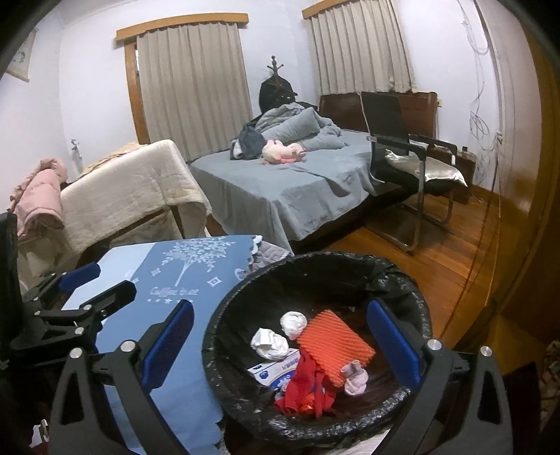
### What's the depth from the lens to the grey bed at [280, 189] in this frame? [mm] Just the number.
986

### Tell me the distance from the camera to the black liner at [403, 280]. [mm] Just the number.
308

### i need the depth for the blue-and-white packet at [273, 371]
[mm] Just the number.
338

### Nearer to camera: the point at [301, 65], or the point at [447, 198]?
point at [447, 198]

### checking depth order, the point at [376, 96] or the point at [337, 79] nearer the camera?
point at [376, 96]

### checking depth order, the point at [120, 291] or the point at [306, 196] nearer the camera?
point at [120, 291]

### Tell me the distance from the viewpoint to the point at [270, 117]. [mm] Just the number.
1729

